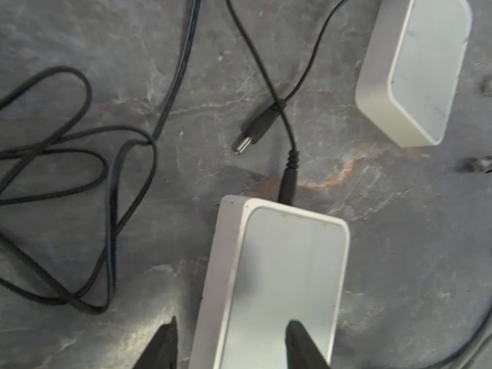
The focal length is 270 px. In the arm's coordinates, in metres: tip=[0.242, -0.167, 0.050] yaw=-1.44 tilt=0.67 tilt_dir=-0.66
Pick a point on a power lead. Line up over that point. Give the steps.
Power lead: at (287, 182)
Spot straight below the gripper: (184, 303)
Error right in the picture ≈ 0.052 m
Error up in the picture ≈ 0.052 m
Picture right, in the arm's axes = (cos(yaw), sin(yaw)) = (cos(-1.44), sin(-1.44)) = (0.130, -0.991)
Picture up, in the arm's axes = (-sin(yaw), cos(yaw)) = (0.991, 0.130)
Move = error right × picture right + error up × picture up = 0.052 × (0.130, -0.991) + 0.052 × (0.991, 0.130) = (0.058, -0.045) m
Goal = tip + move = (0.242, -0.167) + (0.058, -0.045) = (0.300, -0.212) m
Distance to move = √(0.058² + (-0.045)²) = 0.073 m
Lined up to begin with (within 0.02 m)? 0.073 ≥ 0.02, so no
